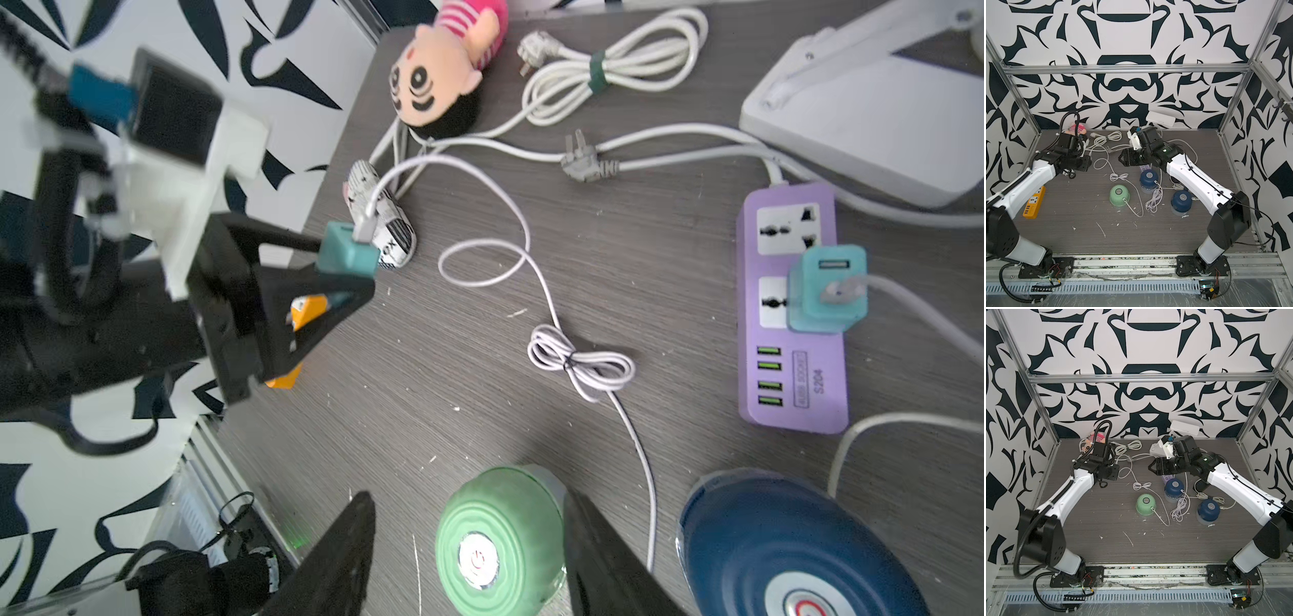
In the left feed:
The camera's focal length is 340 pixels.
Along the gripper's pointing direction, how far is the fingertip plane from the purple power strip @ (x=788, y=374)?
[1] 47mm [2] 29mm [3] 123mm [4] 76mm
3
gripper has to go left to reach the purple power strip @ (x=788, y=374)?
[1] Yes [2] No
2
